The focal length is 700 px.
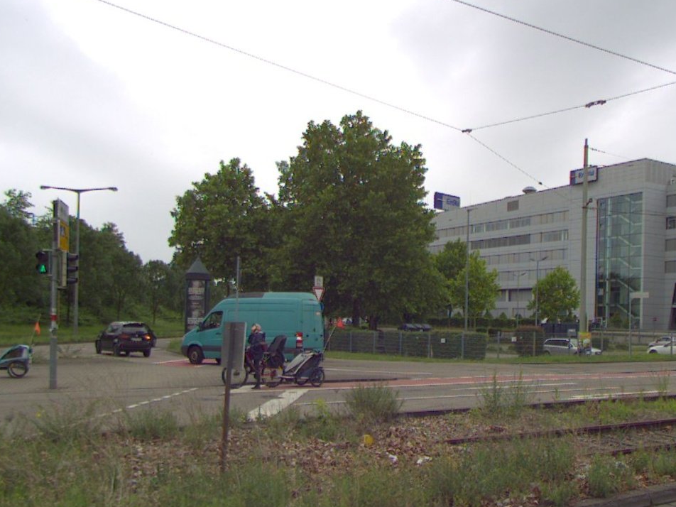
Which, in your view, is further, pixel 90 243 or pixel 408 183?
pixel 90 243

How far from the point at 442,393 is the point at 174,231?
123ft

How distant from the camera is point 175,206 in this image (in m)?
50.9

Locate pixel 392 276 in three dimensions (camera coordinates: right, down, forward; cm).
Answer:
(354, 144, 4514)

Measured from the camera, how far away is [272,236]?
5088cm

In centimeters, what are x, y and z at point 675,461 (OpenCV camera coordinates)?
(341, 201, 685)

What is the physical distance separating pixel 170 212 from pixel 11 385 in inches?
1396

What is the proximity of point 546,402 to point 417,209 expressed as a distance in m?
33.9

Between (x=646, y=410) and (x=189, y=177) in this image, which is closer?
(x=646, y=410)

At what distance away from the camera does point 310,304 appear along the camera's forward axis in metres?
26.2

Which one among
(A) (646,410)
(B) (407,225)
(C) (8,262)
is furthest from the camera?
(C) (8,262)

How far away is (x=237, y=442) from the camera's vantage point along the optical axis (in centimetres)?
803

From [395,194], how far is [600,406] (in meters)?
35.1

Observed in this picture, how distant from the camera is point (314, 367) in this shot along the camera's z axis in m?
18.0

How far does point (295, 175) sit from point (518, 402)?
132 feet

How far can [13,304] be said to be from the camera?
7443 centimetres

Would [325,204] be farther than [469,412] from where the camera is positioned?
Yes

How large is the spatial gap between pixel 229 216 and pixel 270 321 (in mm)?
23020

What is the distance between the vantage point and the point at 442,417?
35.6ft

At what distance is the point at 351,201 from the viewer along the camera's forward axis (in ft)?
154

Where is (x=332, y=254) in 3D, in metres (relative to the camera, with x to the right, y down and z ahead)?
(-0.37, 0.10, 47.73)

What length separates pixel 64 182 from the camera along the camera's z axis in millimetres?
48006

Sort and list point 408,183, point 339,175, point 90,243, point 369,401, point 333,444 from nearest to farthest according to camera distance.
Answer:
point 333,444
point 369,401
point 408,183
point 339,175
point 90,243
